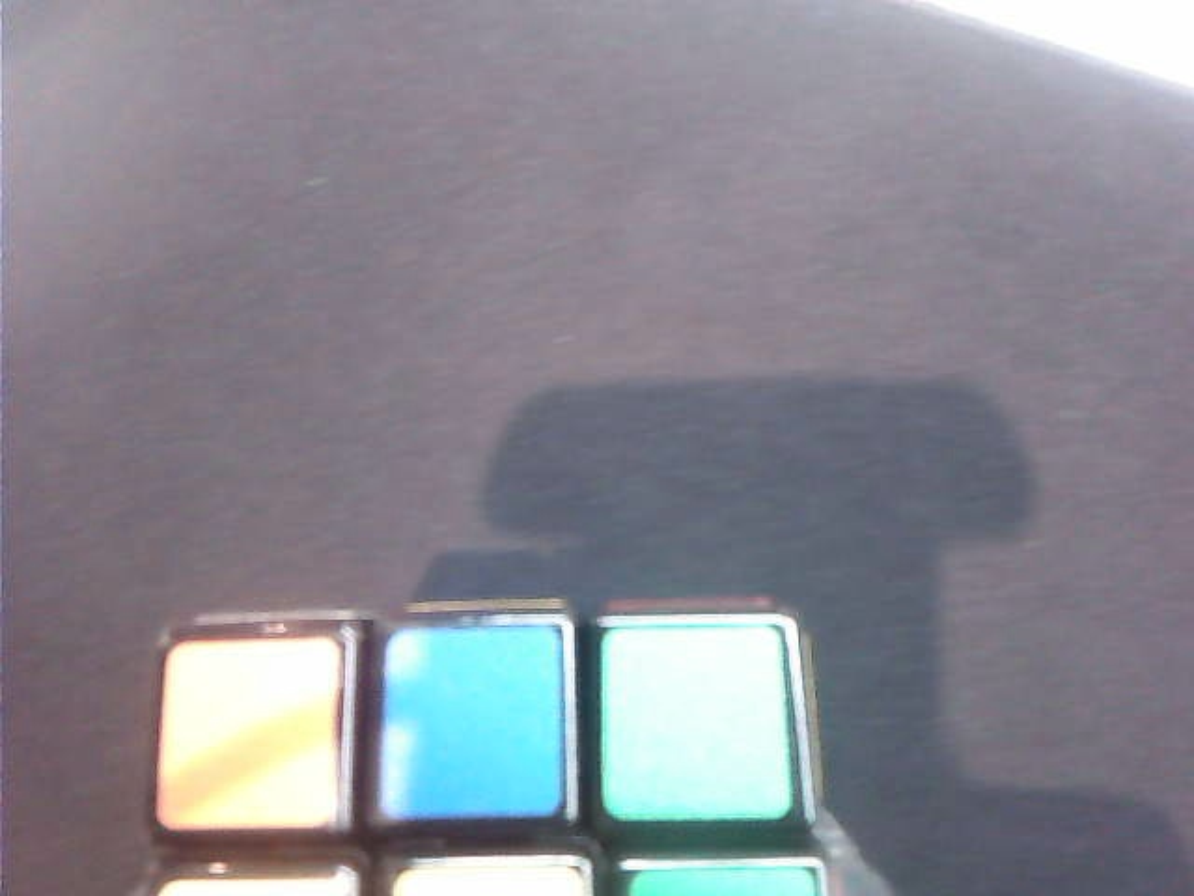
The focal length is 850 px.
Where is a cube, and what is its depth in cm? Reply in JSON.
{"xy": [258, 691], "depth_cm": 7.6}
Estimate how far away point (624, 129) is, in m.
0.152
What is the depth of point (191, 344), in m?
0.157
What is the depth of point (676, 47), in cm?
15.4
